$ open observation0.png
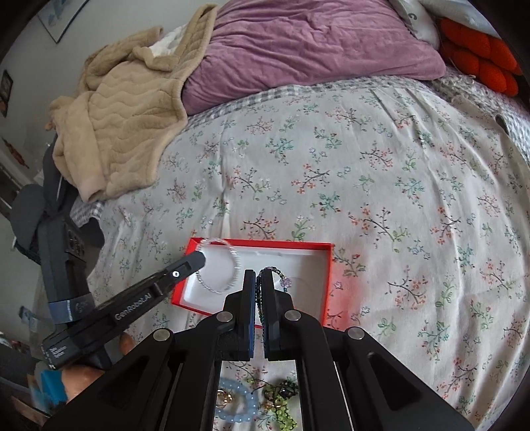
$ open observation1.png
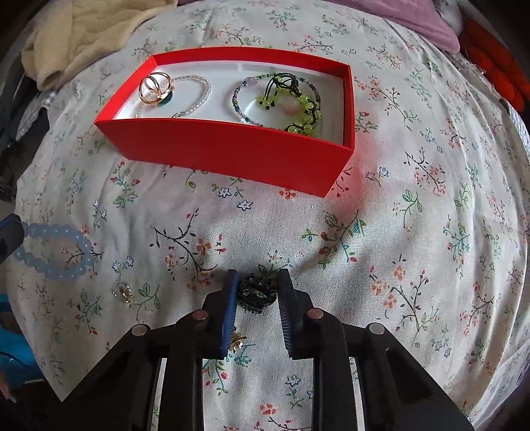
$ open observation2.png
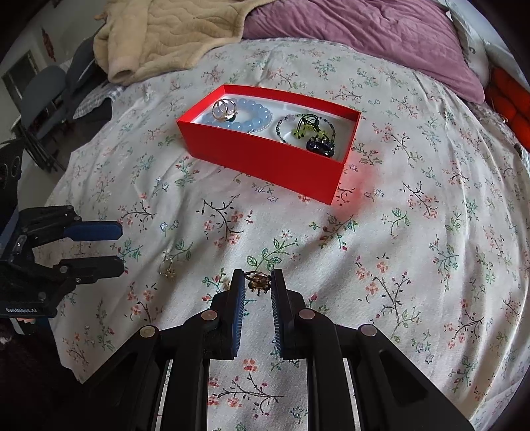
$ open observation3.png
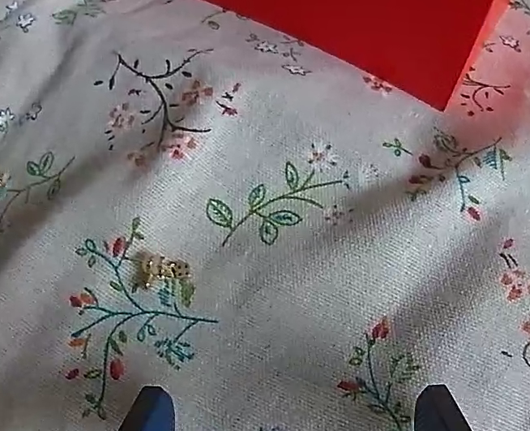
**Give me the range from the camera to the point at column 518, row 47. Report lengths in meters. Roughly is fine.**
0.19m.

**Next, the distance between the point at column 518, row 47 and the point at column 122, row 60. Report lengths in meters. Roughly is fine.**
0.17m.

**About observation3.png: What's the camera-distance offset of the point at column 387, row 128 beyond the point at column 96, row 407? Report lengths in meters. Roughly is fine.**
0.04m.

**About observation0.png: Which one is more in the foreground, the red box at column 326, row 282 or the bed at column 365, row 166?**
The red box.

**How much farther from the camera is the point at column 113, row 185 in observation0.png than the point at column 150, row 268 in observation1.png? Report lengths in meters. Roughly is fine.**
0.39m.

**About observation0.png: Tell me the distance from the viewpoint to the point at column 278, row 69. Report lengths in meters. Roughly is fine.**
0.42m.

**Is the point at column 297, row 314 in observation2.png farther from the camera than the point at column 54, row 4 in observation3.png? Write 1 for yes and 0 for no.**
0

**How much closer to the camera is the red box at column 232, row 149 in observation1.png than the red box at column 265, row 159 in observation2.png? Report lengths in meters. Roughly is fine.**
0.07m.

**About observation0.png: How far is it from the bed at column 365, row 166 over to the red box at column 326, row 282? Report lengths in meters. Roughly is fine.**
0.20m.

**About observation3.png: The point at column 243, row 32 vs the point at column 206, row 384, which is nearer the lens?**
The point at column 206, row 384.

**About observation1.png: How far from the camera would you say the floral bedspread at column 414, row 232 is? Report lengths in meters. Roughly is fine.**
0.12m.

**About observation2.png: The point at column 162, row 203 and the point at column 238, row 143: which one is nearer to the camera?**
The point at column 238, row 143.

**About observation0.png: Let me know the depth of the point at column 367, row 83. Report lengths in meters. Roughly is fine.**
0.35m.

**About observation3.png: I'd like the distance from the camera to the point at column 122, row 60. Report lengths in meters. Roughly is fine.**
0.18m.

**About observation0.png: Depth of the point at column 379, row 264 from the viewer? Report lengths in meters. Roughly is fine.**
0.21m.

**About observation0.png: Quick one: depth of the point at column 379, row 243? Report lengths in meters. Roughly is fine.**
0.22m.

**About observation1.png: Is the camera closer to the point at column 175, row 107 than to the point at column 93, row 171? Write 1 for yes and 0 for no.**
1

